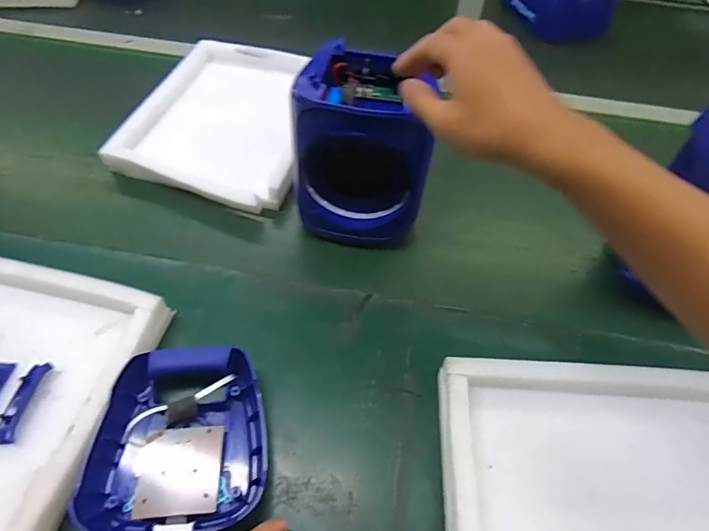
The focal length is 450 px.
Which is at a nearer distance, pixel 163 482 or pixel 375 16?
pixel 163 482

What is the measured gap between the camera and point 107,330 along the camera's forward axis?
52.2cm

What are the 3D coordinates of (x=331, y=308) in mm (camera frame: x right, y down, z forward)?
(-30, 55, 579)

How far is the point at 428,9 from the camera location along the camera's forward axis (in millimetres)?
1233

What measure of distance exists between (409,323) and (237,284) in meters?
0.234

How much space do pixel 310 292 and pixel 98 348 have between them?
25.2 cm

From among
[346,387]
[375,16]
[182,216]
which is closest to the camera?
[346,387]

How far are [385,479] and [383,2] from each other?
127.4 cm

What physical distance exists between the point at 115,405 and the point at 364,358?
0.270m

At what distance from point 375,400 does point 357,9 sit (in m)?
1.223

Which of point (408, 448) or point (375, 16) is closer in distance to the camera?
point (408, 448)

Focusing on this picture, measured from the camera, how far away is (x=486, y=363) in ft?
1.609

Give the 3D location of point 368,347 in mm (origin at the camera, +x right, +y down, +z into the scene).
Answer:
(17, 100, 549)

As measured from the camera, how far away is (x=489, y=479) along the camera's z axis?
43.8 cm

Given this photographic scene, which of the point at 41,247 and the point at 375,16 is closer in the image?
the point at 41,247

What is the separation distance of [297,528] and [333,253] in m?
0.385

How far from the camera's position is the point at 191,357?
0.497 meters

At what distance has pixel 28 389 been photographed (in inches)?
18.75

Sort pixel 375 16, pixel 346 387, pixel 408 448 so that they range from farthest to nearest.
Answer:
1. pixel 375 16
2. pixel 346 387
3. pixel 408 448

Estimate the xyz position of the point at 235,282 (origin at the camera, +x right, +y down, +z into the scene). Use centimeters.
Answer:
(-16.1, 2.3, 60.7)

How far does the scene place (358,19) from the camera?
1.343 meters

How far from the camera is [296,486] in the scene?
45.1 cm

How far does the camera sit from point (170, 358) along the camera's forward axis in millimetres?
492
